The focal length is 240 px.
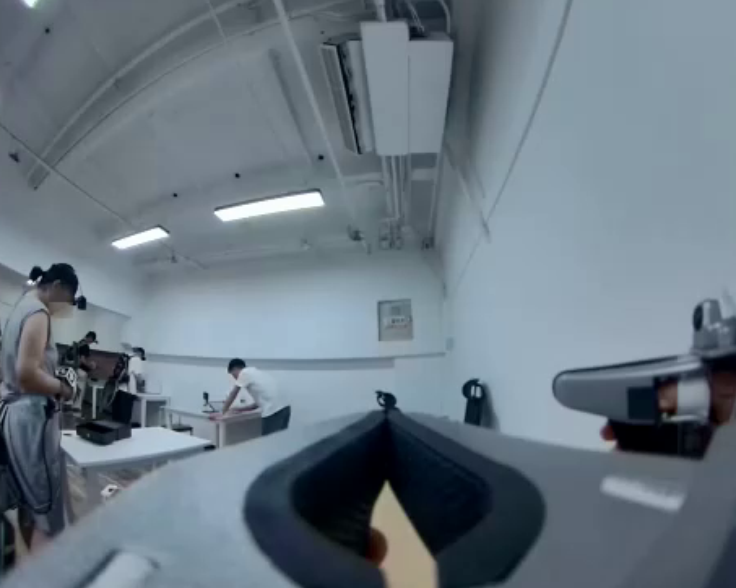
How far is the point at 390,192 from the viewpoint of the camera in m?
2.493

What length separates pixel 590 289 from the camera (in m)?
0.605

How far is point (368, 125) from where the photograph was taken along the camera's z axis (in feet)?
5.148

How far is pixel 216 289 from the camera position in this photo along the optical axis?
12.159 ft

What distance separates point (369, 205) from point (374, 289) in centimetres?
111.6

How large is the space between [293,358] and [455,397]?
2130 millimetres

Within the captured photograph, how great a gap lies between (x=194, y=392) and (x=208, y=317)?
122.5 cm

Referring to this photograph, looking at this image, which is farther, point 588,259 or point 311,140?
point 311,140

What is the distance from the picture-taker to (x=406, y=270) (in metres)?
3.340

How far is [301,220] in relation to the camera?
3.163 meters

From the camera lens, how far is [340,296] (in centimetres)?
337.1

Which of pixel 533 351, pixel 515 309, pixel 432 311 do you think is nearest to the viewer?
pixel 533 351

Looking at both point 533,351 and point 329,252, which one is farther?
point 329,252

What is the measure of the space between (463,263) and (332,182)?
1609 mm

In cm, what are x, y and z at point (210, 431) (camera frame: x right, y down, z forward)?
(-229.7, 199.1, 297.4)

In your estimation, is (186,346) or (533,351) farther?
(186,346)

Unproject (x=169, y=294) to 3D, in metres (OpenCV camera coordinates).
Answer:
(-3.642, 0.020, 3.851)

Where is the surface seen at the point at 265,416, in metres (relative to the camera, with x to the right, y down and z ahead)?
(-1.086, 1.295, 2.347)

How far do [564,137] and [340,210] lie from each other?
2.615 meters

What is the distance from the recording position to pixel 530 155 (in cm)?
84.3

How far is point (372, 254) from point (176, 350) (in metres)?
3.641

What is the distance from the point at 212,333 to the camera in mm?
3508

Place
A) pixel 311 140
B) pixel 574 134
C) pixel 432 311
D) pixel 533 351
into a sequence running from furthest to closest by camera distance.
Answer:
pixel 432 311 > pixel 311 140 > pixel 533 351 > pixel 574 134
